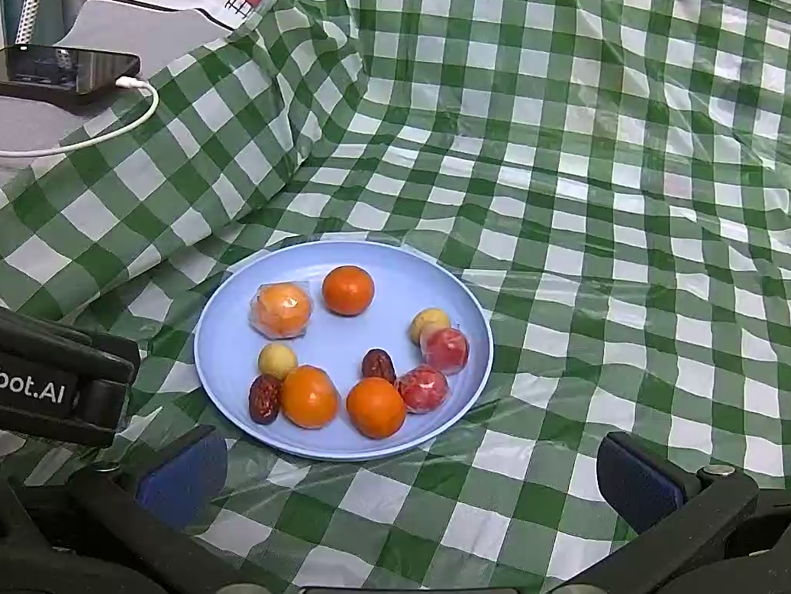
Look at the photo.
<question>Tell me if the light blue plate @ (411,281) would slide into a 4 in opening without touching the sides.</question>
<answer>No</answer>
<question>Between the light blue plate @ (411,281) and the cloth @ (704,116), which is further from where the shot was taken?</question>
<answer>The cloth</answer>
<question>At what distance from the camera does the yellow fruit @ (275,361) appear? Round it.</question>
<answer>0.36 m</answer>
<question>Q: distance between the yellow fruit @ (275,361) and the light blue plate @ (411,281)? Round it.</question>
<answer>0.13 m</answer>
